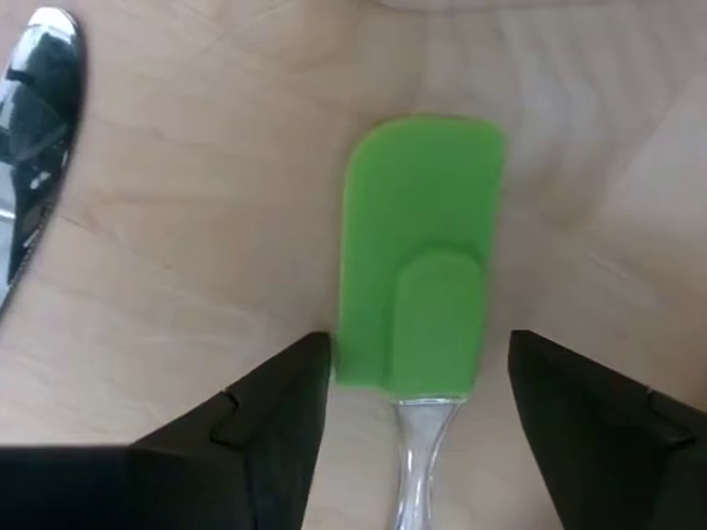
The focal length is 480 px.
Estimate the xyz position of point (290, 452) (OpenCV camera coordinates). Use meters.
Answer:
(-0.010, 0.030, 0.076)

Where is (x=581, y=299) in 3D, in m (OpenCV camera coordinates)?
(0.054, 0.008, 0.110)

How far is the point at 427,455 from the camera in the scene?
12.1 cm

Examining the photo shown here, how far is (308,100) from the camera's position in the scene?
0.301 ft

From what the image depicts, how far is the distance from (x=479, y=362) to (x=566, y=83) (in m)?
0.064

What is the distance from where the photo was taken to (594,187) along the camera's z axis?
0.101 meters

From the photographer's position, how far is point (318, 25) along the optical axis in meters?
0.087

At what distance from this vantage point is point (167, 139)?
0.303ft

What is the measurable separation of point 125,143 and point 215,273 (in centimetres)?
3.0

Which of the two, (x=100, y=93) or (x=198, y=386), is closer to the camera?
(x=100, y=93)

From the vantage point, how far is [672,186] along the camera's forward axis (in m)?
0.102

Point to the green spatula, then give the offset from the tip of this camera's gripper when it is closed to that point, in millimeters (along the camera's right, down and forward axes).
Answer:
[423,280], offset (0, -16, -11)

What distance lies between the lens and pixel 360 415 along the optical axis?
11.6 cm

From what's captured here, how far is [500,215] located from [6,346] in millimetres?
109

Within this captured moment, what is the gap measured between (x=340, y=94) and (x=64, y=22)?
5.0 centimetres

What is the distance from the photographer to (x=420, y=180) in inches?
3.65

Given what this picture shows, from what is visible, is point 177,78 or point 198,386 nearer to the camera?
point 177,78

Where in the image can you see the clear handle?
[419,451]
